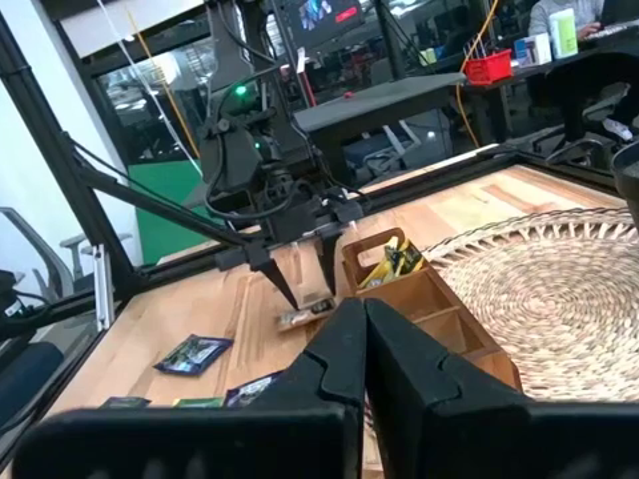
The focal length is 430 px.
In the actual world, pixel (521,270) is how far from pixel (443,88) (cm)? 74.6 centimeters
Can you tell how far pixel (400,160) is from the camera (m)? Maybe 3.349 meters.
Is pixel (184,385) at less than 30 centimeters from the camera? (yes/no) No.
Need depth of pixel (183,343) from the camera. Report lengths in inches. Maybe 21.3 inches.
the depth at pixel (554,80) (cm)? 246.6 centimeters, roughly.
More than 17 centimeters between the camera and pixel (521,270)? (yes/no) Yes.
